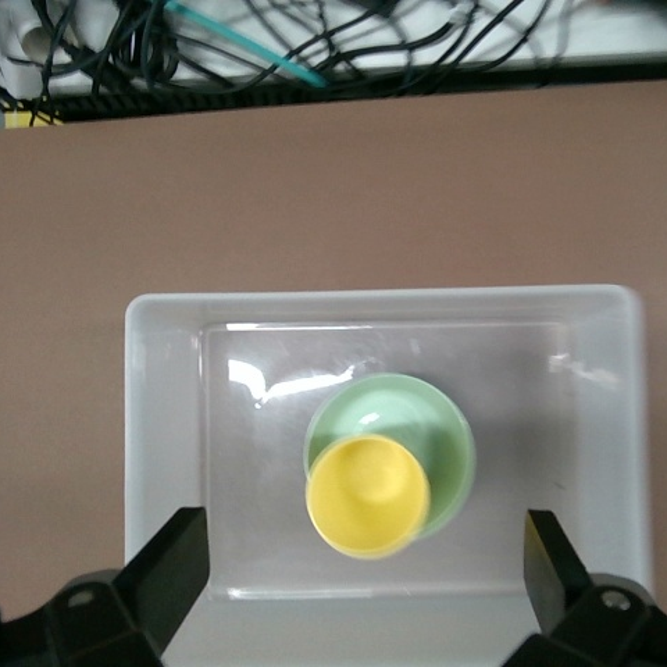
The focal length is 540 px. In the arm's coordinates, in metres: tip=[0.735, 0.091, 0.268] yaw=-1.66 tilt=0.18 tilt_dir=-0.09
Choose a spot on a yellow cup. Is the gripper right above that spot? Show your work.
Yellow cup: at (366, 487)
Where the gripper would land: (385, 461)
Error right in the image ≈ -0.014 m
Error up in the image ≈ -0.017 m
Image right, in the arm's axes = (cos(yaw), sin(yaw)) = (cos(-1.66), sin(-1.66)) = (-0.089, -0.996)
Image up, in the arm's axes = (-sin(yaw), cos(yaw)) = (0.996, -0.089)
Move = error right · image right + error up · image up = -0.014 · (-0.089, -0.996) + (-0.017) · (0.996, -0.089) = (-0.016, 0.015) m
Target = tip + move = (0.735, 0.091) + (-0.016, 0.015) = (0.719, 0.106) m
Length of the move = √((-0.016)² + 0.015²) = 0.022 m
Lined up (within 0.02 m)? 0.022 ≥ 0.02, so no
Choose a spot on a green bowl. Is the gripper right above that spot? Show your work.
Green bowl: at (398, 406)
Where the gripper would land: (385, 461)
Error right in the image ≈ 0.008 m
Error up in the image ≈ 0.033 m
Image right, in the arm's axes = (cos(yaw), sin(yaw)) = (cos(-1.66), sin(-1.66)) = (-0.089, -0.996)
Image up, in the arm's axes = (-sin(yaw), cos(yaw)) = (0.996, -0.089)
Move = error right · image right + error up · image up = 0.008 · (-0.089, -0.996) + 0.033 · (0.996, -0.089) = (0.032, -0.011) m
Target = tip + move = (0.735, 0.091) + (0.032, -0.011) = (0.767, 0.080) m
Length of the move = √(0.032² + (-0.011)²) = 0.034 m
Lined up (within 0.02 m)? 0.034 ≥ 0.02, so no
